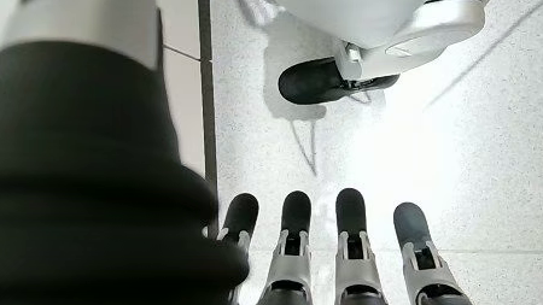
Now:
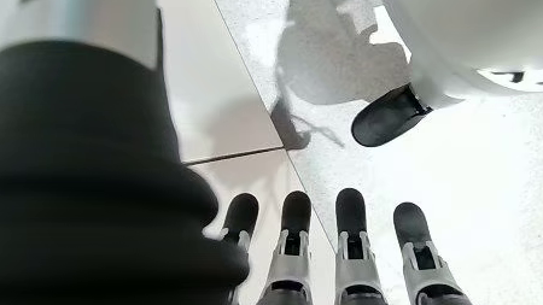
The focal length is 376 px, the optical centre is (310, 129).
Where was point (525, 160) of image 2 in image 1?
[418, 171]
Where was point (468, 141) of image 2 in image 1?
[378, 134]
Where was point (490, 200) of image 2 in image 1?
[372, 193]
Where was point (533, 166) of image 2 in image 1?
[422, 179]
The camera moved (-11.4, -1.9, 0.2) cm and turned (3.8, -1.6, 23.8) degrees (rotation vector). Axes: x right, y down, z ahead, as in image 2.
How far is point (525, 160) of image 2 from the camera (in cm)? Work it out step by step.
Same point in image 1: (418, 171)
Lens distortion: too large to triangulate
Estimated depth ≈ 55.6 cm
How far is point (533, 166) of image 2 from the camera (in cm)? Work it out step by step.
Same point in image 1: (422, 179)
Lens distortion: too large to triangulate
Estimated depth ≈ 55.4 cm
